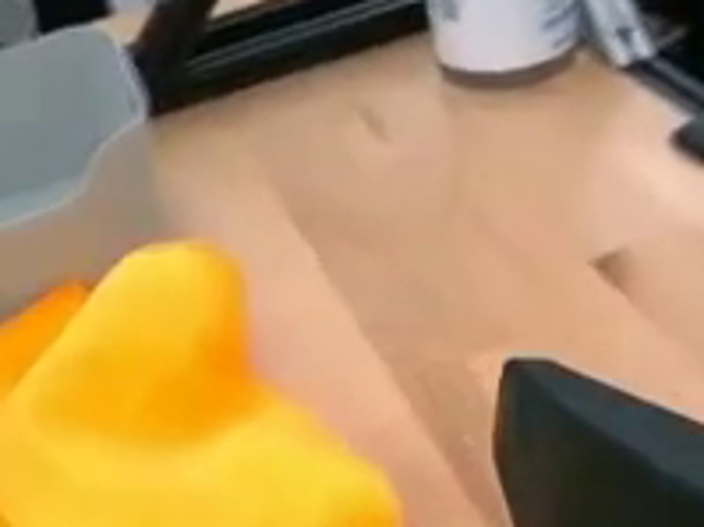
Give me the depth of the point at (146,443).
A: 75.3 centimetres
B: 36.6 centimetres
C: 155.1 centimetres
B

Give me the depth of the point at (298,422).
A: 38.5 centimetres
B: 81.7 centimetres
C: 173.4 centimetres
A

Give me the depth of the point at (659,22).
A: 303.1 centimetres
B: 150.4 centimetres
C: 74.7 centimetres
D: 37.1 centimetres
C

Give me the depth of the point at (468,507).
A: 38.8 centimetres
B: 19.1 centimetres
A

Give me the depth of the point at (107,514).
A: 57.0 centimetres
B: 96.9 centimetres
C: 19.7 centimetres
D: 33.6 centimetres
D

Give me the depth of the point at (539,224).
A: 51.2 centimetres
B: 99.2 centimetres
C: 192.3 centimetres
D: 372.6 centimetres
A

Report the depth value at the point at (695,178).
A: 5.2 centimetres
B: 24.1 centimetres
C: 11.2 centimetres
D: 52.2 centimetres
D

